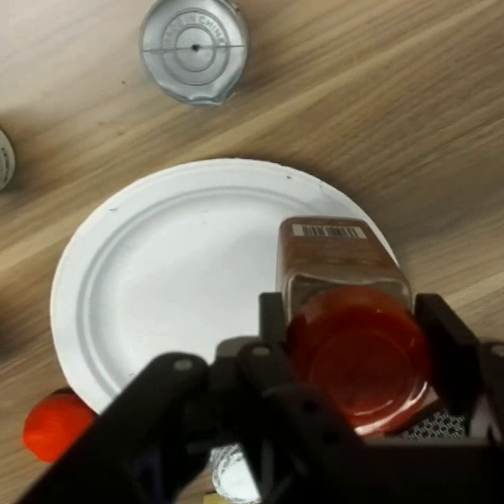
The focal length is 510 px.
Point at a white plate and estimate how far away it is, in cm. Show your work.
Location: (171, 279)
Edges: (54, 343), (321, 181)
Span in pixels = sqrt((321 - 54)^2 + (343 - 181)^2) = 312 px
Real span ≈ 18.9 cm
Depth = focal length * real span / span in pixels = 510 * 18.9 / 312 = 30.9 cm
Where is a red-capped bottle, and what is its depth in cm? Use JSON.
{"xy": [348, 297], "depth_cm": 14.9}
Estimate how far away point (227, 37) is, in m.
0.21
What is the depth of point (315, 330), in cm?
14.3
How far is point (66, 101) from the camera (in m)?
0.28
